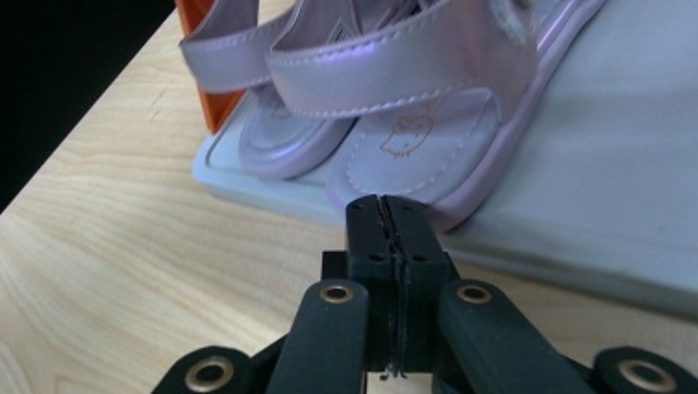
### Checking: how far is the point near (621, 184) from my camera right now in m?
0.100

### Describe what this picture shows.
A black gripper with closed jaws is in front of a pair of shiny pale purple sandals resting on a light grey-blue surface on top of a wood-grain table.

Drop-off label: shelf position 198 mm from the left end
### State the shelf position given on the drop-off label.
The label gives a shelf position of 198 mm from the left end.

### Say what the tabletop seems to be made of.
Light wood or wood-effect laminate

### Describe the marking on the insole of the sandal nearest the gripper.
It has a small orange-brown outline drawing that looks like a cartoon figure.

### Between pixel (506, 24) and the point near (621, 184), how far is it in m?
0.050

